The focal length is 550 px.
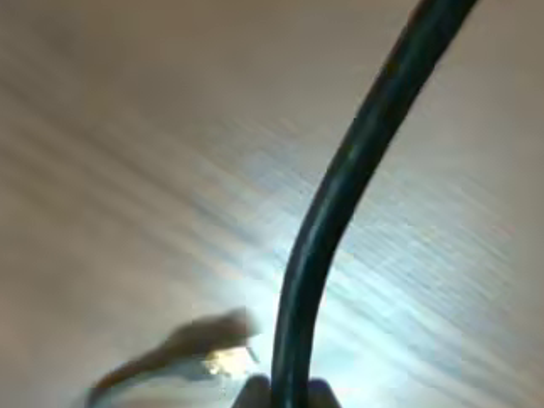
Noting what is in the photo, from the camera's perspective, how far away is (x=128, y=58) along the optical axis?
0.454ft

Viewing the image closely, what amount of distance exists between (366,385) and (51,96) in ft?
0.471

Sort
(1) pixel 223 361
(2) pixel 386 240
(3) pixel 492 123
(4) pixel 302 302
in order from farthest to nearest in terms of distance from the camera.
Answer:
(1) pixel 223 361
(2) pixel 386 240
(3) pixel 492 123
(4) pixel 302 302

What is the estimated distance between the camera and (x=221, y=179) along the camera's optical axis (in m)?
0.156

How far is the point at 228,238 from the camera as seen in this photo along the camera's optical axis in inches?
6.61

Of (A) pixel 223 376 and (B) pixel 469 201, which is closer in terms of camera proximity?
(B) pixel 469 201

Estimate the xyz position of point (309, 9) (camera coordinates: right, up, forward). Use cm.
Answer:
(0.9, 4.5, 12.6)

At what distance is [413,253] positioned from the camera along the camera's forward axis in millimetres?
163

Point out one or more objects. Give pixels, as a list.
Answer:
- cable [349, 174]

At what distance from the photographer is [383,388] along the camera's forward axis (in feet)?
0.658

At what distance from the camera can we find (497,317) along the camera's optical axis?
0.173 meters

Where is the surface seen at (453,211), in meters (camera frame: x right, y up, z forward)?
(0.051, -0.002, 0.152)

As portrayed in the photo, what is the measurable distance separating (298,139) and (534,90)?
2.35 inches

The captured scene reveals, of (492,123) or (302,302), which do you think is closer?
(302,302)

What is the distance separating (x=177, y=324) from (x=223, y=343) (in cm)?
1.7

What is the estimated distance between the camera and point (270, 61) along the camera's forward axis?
13.4 cm

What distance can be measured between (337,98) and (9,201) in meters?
0.105

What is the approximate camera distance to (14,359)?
0.216m
